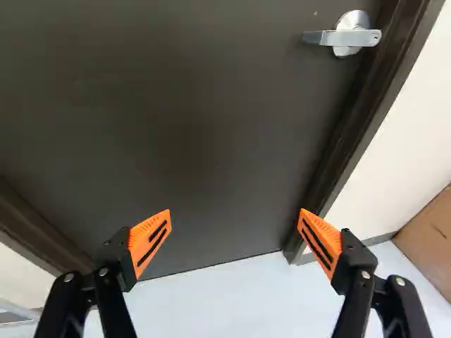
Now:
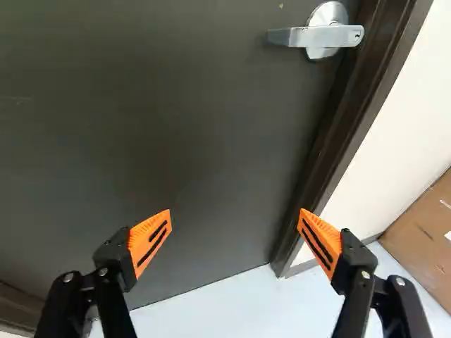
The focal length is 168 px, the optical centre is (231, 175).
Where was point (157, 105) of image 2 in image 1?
[209, 90]
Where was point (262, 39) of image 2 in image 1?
[297, 38]
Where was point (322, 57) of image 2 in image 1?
[346, 54]
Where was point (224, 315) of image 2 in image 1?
[238, 292]
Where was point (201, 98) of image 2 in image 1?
[243, 85]
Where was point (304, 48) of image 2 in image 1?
[331, 47]
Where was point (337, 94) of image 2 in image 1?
[357, 87]
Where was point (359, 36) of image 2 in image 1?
[377, 38]
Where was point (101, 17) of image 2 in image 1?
[181, 20]
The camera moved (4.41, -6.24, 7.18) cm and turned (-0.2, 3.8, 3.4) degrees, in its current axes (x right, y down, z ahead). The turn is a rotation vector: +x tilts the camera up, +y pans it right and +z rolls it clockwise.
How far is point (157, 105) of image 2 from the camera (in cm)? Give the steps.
Match in image 1: (209, 90)
Lens distortion: small
Corrected for the turn = (209, 90) rotated by (0.2, -3.8, -3.4) degrees = (192, 90)
Disparity in x = 192 - 157 = 35 px
Pixels from centre = 192 - 231 = -39 px
Depth = (focal length * move right - pixels from centre * move ahead) / disparity = (168 * 4.41 - (-39) * 7.18) / 35 = (740.88 - (-280.02)) / 35 = 1020.9 / 35 = 29.2 cm
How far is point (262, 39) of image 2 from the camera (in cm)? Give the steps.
Match in image 1: (297, 38)
Lens distortion: small
Corrected for the turn = (297, 38) rotated by (0.2, -3.8, -3.4) degrees = (277, 37)
Disparity in x = 277 - 262 = 15 px
Pixels from centre = 277 - 231 = 46 px
Depth = (focal length * move right - pixels from centre * move ahead) / disparity = (168 * 4.41 - 46 * 7.18) / 15 = (740.88 - 330.28) / 15 = 410.6 / 15 = 27.4 cm
